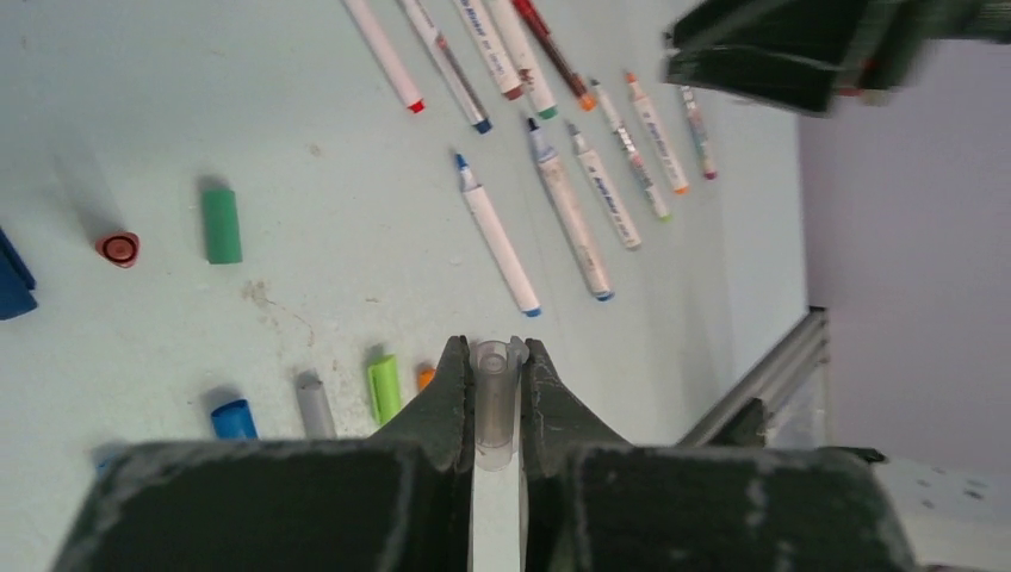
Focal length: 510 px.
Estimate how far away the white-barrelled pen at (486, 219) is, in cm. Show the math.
Real span ≈ 11.1 cm
Opposite edges: (455, 155), (534, 316)
Apparent span = √((534 - 455)² + (316 - 155)²) = 179 px
Distance = focal length · real span / apparent span = 510 · 11.1 / 179 = 31.6 cm
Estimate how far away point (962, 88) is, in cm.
51.4
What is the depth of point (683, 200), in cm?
44.4
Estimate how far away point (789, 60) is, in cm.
23.0
